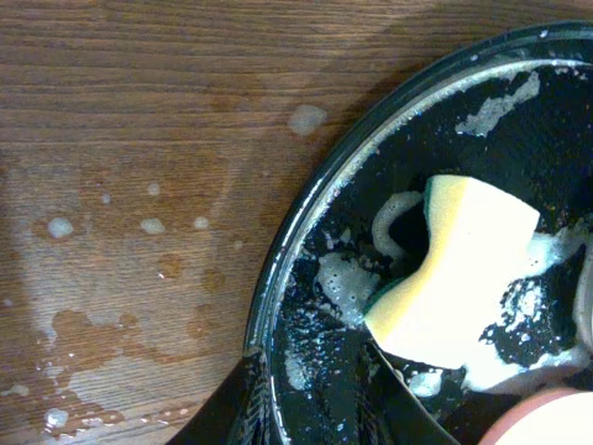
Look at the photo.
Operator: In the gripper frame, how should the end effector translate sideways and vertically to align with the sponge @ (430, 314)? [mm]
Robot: 57 right, 53 down
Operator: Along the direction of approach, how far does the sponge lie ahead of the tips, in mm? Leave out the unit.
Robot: 85
